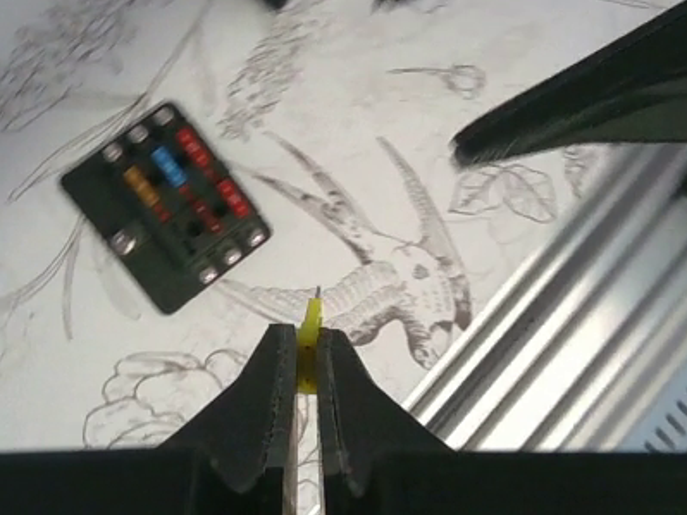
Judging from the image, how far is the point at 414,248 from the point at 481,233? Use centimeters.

My estimate is 4.1cm.

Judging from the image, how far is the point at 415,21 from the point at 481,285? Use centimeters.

My estimate is 15.1cm.

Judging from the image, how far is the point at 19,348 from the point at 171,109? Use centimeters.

My estimate is 13.8cm.

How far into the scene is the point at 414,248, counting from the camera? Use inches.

14.7in or so.

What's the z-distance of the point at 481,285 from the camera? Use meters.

About 0.384m from the camera.

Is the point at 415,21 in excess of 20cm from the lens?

yep

